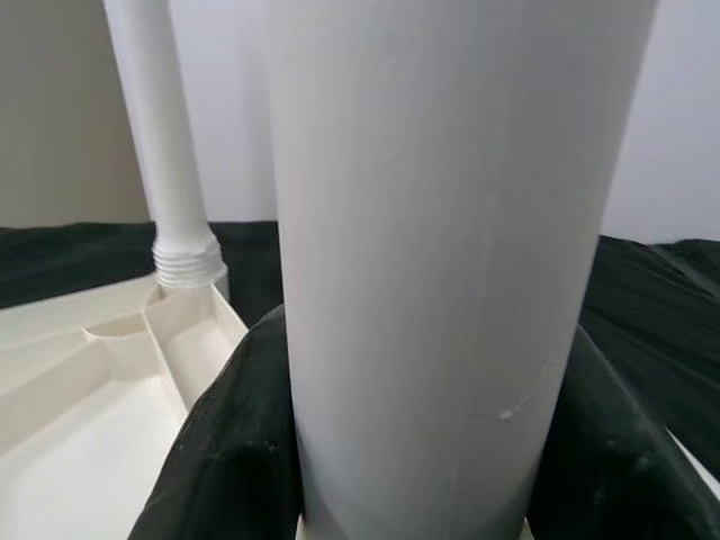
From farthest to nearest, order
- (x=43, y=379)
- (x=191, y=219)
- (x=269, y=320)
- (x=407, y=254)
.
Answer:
1. (x=191, y=219)
2. (x=43, y=379)
3. (x=269, y=320)
4. (x=407, y=254)

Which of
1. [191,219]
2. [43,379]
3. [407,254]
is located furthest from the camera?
[191,219]

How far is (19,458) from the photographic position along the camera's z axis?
26.7 centimetres

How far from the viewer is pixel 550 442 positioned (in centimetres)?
6.1

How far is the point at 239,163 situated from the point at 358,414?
529 millimetres

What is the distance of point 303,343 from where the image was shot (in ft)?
0.189

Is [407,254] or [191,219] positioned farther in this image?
[191,219]

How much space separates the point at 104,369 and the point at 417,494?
0.328 meters

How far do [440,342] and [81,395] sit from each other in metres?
0.339

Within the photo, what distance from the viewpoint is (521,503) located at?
0.206 ft

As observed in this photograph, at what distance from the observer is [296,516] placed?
6.6 cm

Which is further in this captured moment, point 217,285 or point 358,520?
point 217,285

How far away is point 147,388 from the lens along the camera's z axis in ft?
1.075

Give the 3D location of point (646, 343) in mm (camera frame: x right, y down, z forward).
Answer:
(275, 76, 434)

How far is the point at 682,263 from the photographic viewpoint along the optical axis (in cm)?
51.5

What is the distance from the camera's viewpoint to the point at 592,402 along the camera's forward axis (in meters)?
0.059

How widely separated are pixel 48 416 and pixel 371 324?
328 millimetres

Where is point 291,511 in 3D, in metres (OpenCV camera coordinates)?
(-0.010, 0.035, 0.064)

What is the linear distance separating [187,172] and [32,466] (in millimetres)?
243

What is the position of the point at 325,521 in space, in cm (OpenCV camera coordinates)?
(-0.5, 3.6, 6.4)

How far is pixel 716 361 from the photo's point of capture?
40.6 centimetres

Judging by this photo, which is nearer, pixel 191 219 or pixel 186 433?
pixel 186 433
